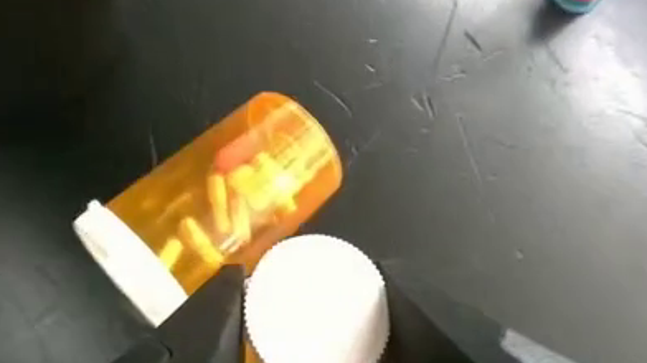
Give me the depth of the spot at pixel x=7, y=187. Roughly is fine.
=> 16 centimeters from the camera.
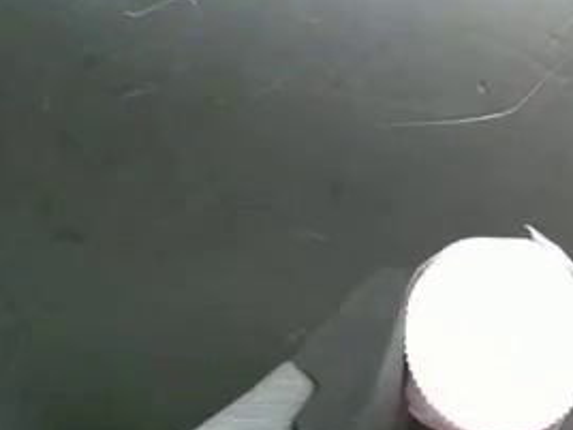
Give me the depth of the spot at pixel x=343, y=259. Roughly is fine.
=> 16 centimeters from the camera.
